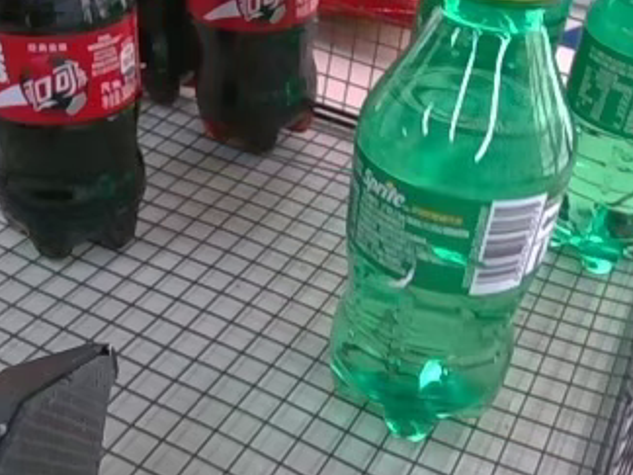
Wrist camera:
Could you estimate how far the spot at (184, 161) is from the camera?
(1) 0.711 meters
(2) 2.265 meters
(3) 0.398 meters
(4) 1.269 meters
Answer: (3) 0.398 meters
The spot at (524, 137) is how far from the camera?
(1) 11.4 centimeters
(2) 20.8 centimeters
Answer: (2) 20.8 centimeters
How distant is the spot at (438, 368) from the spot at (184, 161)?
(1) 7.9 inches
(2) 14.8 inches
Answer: (1) 7.9 inches
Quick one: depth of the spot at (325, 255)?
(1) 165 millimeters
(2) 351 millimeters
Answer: (2) 351 millimeters
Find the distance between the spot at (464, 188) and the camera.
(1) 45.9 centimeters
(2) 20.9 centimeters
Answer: (2) 20.9 centimeters
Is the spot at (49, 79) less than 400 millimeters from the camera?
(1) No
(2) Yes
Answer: (2) Yes
